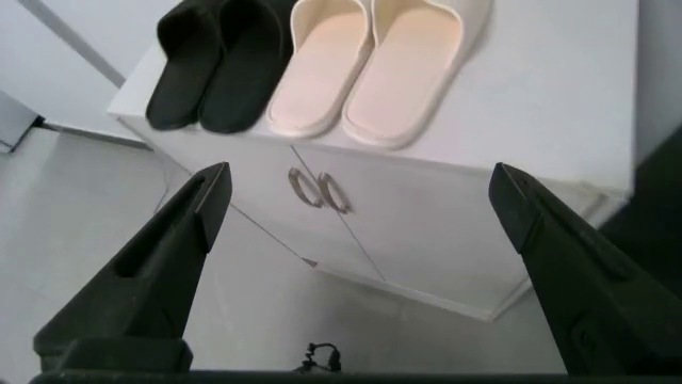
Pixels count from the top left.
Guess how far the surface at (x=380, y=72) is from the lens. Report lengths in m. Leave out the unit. 0.363
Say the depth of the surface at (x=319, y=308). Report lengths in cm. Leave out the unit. 113.8
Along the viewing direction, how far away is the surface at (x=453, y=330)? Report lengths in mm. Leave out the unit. 1018
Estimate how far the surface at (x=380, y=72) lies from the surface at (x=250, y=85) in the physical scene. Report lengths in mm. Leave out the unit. 146
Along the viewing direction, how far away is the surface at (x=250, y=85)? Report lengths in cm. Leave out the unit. 39.0
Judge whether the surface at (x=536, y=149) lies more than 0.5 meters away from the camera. No.
